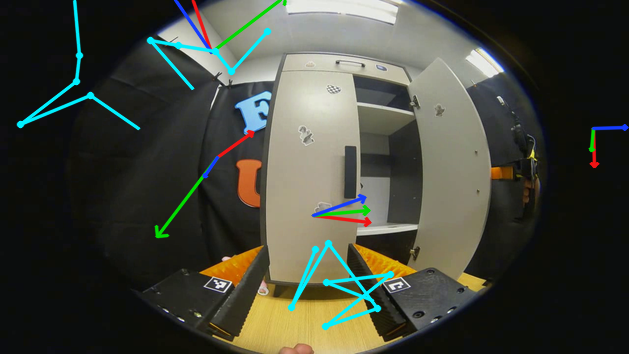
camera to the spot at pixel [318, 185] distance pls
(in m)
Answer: 0.401
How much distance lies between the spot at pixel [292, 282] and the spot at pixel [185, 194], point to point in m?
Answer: 0.673
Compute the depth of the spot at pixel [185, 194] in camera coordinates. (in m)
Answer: 0.591
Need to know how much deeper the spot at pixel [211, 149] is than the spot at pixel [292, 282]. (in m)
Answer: 0.356
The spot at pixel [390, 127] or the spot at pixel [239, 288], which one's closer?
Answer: spot at pixel [239, 288]
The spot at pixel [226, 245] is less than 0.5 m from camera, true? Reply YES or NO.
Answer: NO.
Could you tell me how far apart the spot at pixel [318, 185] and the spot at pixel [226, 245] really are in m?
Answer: 0.809
